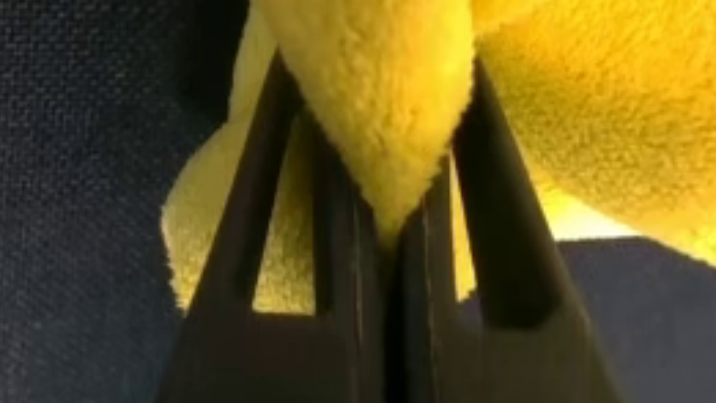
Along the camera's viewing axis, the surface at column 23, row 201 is 6 in out.
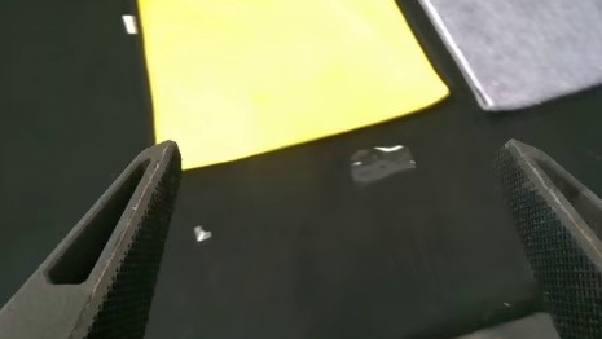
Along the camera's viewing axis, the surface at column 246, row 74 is 17 in out.
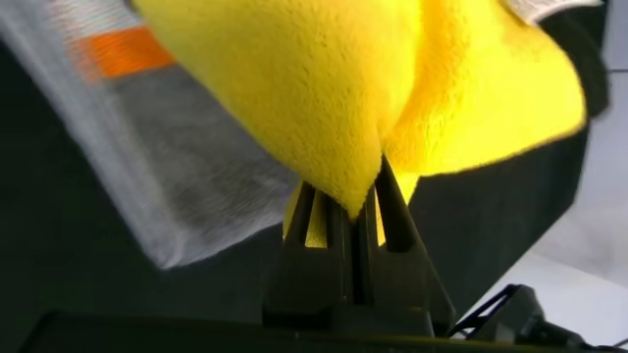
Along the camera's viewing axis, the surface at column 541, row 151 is 18 in out.
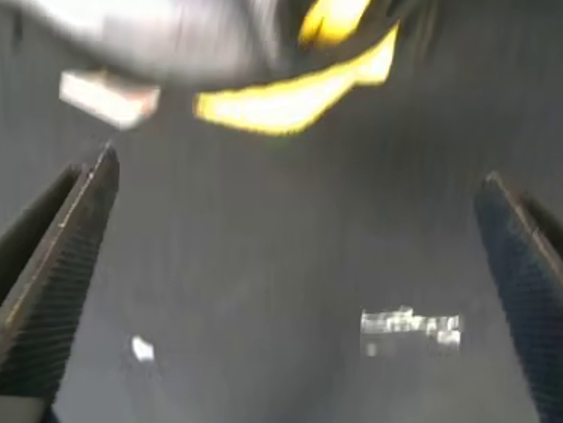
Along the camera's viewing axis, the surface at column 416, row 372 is 12 in out.
